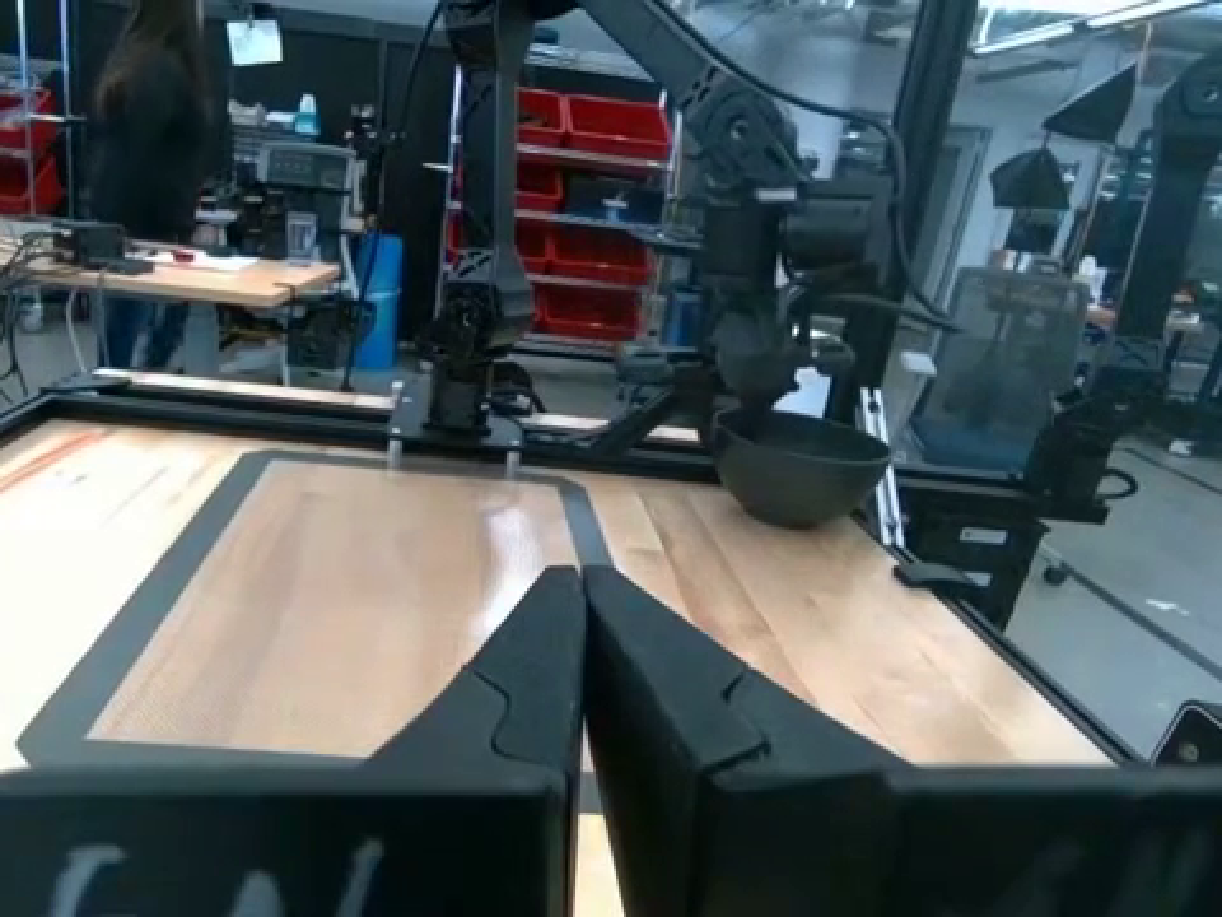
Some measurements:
the bowl at (800, 467) how wide
(Unit: cm) 13.3 cm
